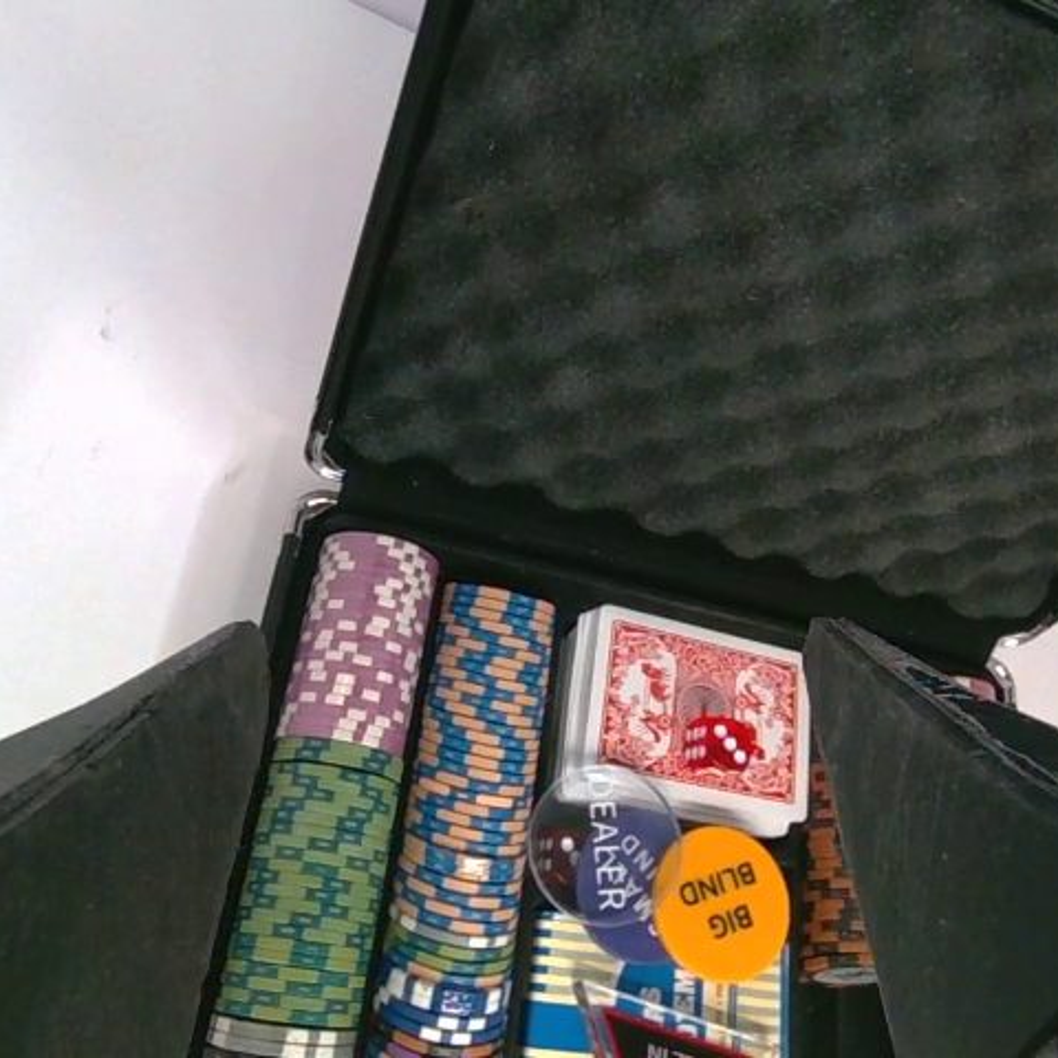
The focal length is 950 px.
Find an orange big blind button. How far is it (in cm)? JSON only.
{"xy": [719, 900], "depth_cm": 31.1}
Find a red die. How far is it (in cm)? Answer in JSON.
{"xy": [721, 743], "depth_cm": 32.5}
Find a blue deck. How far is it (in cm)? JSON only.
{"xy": [578, 970], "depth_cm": 29.6}
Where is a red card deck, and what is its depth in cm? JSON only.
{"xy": [644, 673], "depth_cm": 34.0}
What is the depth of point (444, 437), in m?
0.32
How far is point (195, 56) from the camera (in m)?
0.41
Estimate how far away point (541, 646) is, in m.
0.32
